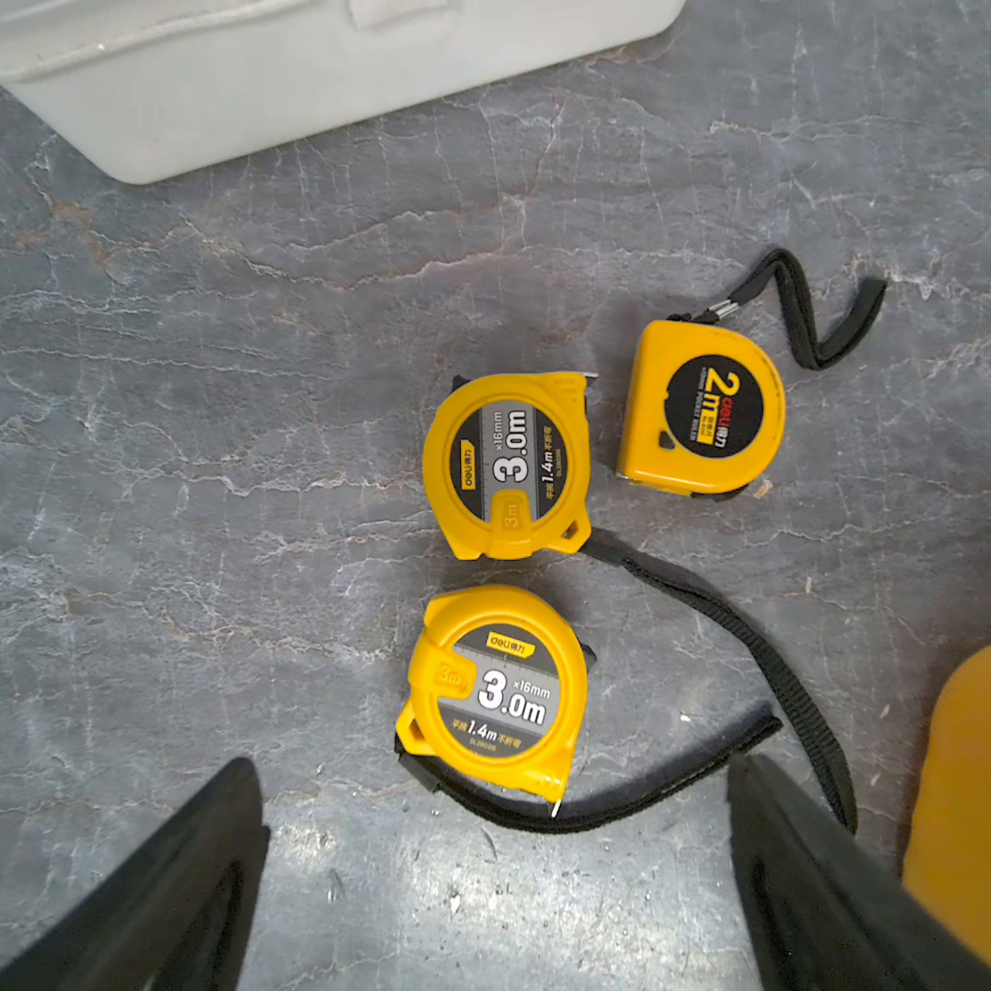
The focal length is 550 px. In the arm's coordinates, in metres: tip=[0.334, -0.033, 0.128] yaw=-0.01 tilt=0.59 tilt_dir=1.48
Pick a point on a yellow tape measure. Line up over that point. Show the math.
Yellow tape measure: pixel (494, 710)
Where the gripper would land: (476, 680)
Gap right in the image ≈ 0.005 m
Gap up in the image ≈ -0.009 m
Image right, in the arm's axes = (cos(yaw), sin(yaw)) = (cos(-0.01), sin(-0.01)) = (1.000, -0.010)
Image up, in the arm's axes = (-sin(yaw), cos(yaw)) = (0.010, 1.000)
Move = gap right * image right + gap up * image up = 0.005 * (1.000, -0.010) + (-0.009) * (0.010, 1.000) = (0.005, -0.009) m
Goal = tip + move = (0.334, -0.033) + (0.005, -0.009) = (0.339, -0.042) m
Length of the move = sqrt(0.005^2 + (-0.009)^2) = 0.010 m
Already lined up (within 0.02 m)? 0.010 < 0.02, so yes
